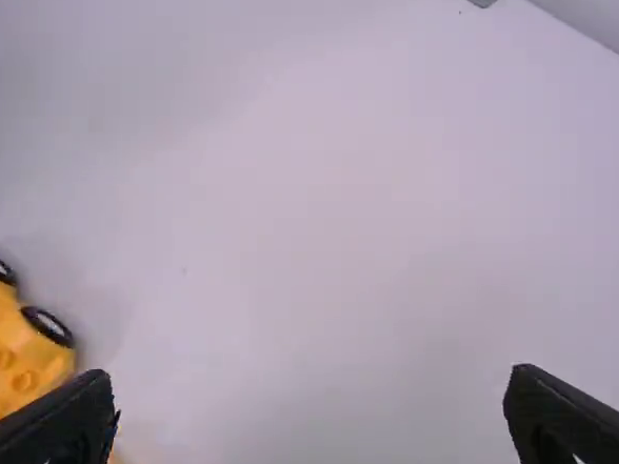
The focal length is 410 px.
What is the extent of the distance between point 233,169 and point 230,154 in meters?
0.011

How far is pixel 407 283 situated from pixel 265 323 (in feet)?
0.250

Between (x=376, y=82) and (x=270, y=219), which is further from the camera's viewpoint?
(x=376, y=82)

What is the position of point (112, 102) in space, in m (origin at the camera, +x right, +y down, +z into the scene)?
(-0.126, -0.082, 0.262)

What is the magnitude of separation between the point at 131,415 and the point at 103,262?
0.080 metres

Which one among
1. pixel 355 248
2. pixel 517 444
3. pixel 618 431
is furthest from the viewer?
pixel 355 248

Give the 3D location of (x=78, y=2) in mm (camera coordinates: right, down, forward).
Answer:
(-167, -165, 297)

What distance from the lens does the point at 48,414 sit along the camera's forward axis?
7.2 cm

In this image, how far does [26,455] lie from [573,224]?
25.8 centimetres

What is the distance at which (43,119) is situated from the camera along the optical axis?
256mm

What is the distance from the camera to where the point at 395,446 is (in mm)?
185

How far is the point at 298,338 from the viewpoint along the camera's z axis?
20.4cm

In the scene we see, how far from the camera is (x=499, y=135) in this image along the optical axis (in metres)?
0.255

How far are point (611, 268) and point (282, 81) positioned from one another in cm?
22.1

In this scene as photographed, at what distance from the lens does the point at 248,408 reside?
191mm

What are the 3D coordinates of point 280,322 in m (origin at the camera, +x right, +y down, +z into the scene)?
(-0.015, 0.046, 0.208)

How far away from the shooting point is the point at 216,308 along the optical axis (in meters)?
0.210

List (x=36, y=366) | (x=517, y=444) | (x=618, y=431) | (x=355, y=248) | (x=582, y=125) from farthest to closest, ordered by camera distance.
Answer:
(x=582, y=125) > (x=355, y=248) > (x=36, y=366) > (x=517, y=444) > (x=618, y=431)

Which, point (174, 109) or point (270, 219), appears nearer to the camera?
point (270, 219)

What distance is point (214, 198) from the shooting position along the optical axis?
235mm

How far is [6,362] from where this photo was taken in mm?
177

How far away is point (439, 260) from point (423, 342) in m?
0.045

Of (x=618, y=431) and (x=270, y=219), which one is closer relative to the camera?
(x=618, y=431)
